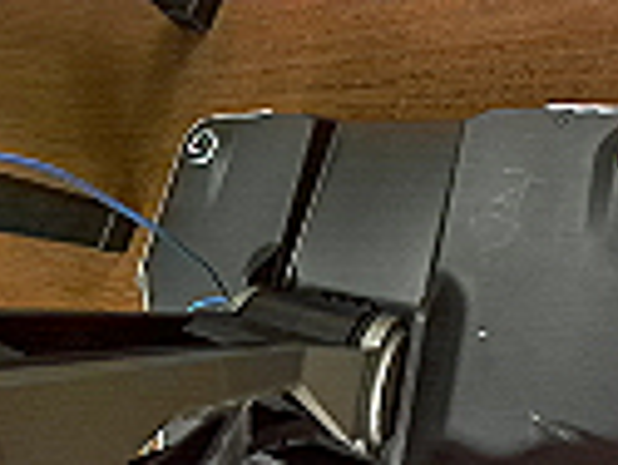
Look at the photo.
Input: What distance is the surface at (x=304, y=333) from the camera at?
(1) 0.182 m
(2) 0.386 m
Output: (2) 0.386 m
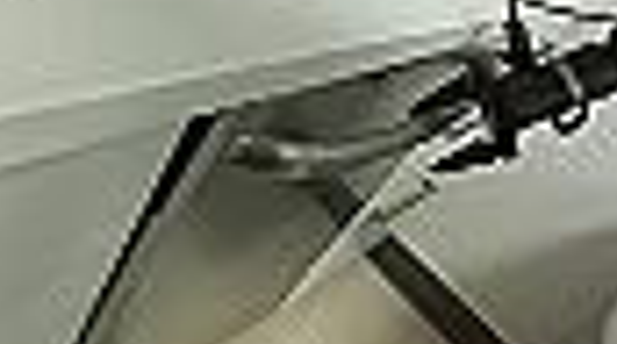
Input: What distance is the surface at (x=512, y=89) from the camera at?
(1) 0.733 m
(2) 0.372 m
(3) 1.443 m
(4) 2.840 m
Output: (1) 0.733 m
